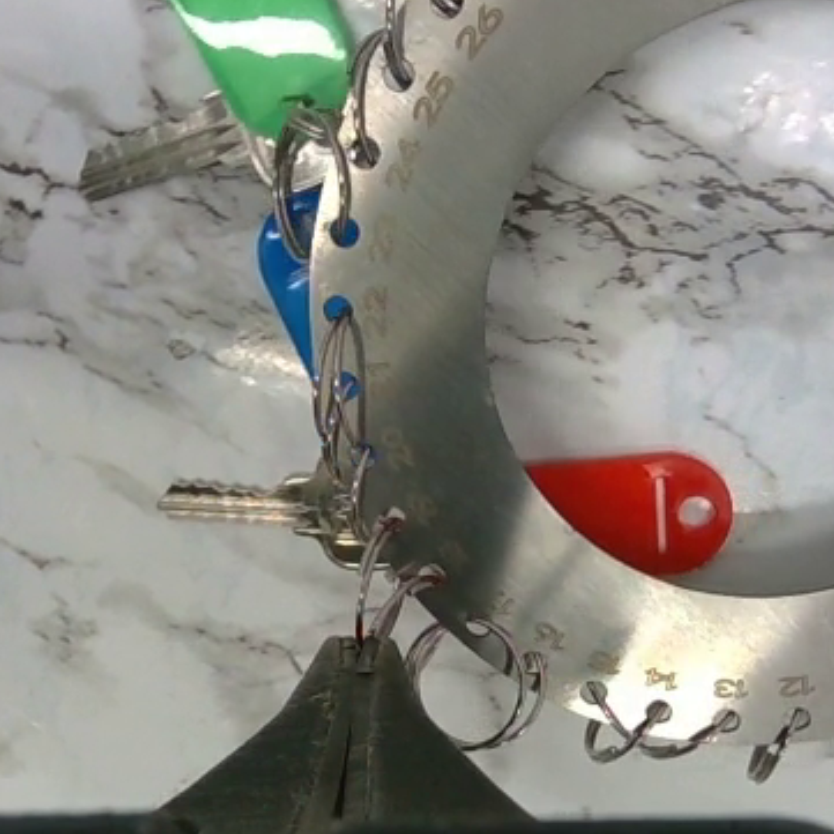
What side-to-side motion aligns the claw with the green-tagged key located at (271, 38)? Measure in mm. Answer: Approximately 13 mm left.
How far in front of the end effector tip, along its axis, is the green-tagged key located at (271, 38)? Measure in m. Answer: About 0.066 m.
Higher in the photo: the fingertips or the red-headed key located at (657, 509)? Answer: The red-headed key located at (657, 509) is higher in the photo.
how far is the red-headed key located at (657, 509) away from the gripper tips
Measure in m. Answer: Something like 0.055 m.
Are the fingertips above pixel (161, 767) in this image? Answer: Yes.
